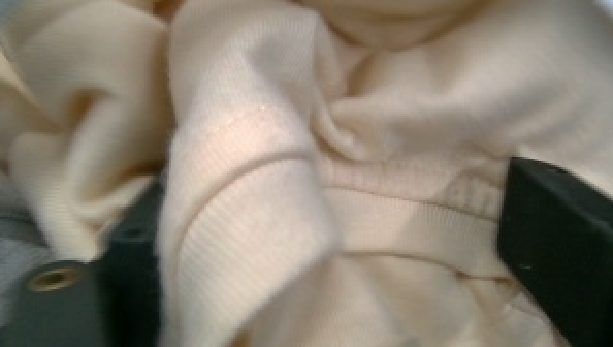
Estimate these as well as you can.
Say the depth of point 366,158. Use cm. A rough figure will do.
9 cm
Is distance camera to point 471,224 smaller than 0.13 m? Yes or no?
yes
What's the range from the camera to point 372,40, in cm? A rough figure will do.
9 cm
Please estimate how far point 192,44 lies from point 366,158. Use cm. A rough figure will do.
4 cm
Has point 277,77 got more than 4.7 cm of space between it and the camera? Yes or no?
yes
